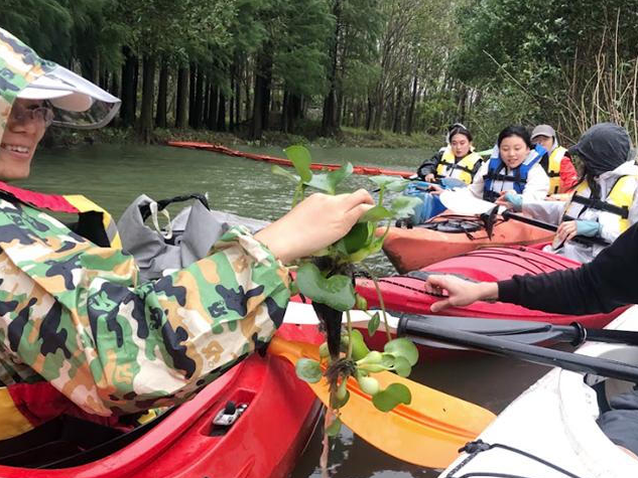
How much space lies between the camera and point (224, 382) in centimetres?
219

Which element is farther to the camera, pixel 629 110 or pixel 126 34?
pixel 126 34

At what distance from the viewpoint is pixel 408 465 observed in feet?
9.70

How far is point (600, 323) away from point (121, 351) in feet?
12.6

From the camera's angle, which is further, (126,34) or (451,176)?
(126,34)

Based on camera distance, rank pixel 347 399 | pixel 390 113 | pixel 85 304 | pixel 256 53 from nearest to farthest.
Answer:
pixel 85 304 → pixel 347 399 → pixel 256 53 → pixel 390 113

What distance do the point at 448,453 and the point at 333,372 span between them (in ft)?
3.10

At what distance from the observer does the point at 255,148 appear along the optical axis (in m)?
25.0

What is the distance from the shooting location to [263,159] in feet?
54.5

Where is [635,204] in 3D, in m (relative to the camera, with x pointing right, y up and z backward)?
(2.15, 0.23, -4.32)

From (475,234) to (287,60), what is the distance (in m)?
21.7

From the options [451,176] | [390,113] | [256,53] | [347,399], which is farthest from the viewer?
[390,113]

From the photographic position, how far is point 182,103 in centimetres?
2519

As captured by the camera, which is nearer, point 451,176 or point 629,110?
point 629,110

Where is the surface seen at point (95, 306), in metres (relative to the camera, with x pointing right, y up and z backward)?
(-0.41, -0.12, -1.23)

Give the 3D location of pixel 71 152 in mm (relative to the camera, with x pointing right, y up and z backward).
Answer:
(-5871, 2059, -15913)

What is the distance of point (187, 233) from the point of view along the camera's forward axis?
3.06 meters

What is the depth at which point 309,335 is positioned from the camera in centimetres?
251

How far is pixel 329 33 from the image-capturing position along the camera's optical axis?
26.4 m

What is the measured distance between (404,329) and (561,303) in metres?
0.59

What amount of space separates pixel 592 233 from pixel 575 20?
27.8 ft

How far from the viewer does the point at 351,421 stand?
213cm

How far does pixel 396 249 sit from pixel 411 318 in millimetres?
3049
